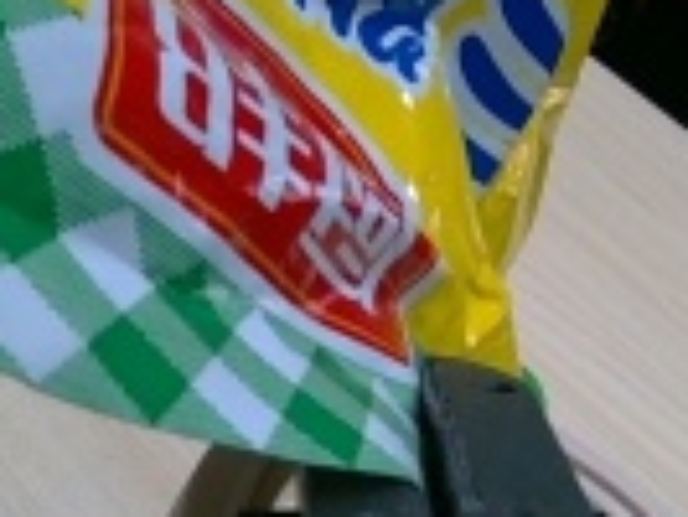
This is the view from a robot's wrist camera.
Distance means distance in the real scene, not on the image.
Prompt: how far apart the spot at pixel 390,421 and the spot at pixel 183,266
Response: 2.3 cm

Prompt: how far away is the spot at pixel 152,509 from the spot at pixel 633,43
1) 362.6 cm
2) 190.6 cm
Response: 2

Prompt: Please report the distance between the lens and the spot at pixel 633,43.
1) 131.7 cm
2) 201.6 cm
3) 86.1 cm
4) 308.5 cm
Response: 2

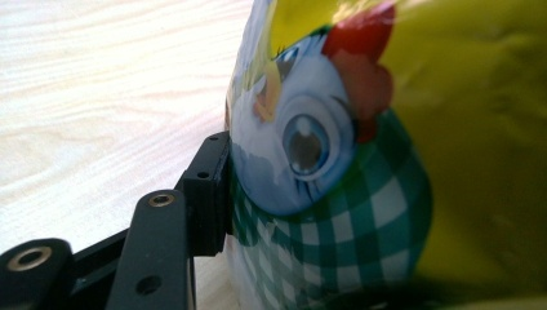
Prompt: how far apart the spot at pixel 138,57 and the spot at pixel 422,136
1) 10.3 cm
2) 20.9 cm
3) 42.3 cm
Response: 2

Prompt: how far away is the spot at pixel 127,57 from the spot at pixel 88,69
1) 1.5 cm
2) 2.8 cm
Response: 2

Prompt: Please report the distance between the lens and the spot at pixel 422,136.
1) 4.6 cm
2) 1.3 cm
3) 3.0 cm
4) 2.0 cm
Response: 1

